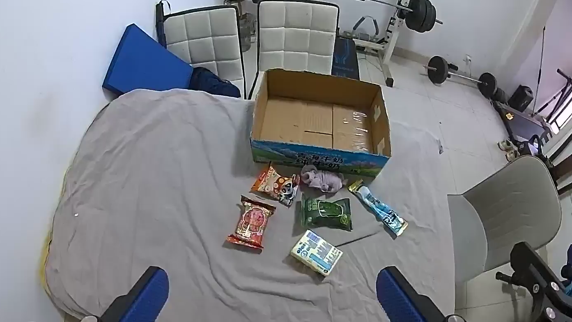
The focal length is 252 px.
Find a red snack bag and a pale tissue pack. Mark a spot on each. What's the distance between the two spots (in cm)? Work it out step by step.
Red snack bag: pixel (251, 224), depth ≈ 53.6 cm
Pale tissue pack: pixel (317, 252), depth ≈ 48.7 cm
Offset across the image ≈ 14.3 cm
Depth offset = 53.6 - 48.7 = 4.9 cm
Distance = sqrt(offset across the image^2 + depth offset^2) = sqrt(14.3^2 + 4.9^2) = 15.1 cm
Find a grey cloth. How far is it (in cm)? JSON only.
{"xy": [155, 182], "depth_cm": 59.3}
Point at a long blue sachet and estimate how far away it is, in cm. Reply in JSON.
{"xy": [380, 207], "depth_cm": 56.3}
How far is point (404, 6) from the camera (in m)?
1.32
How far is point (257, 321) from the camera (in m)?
0.46
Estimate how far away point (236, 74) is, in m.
1.17
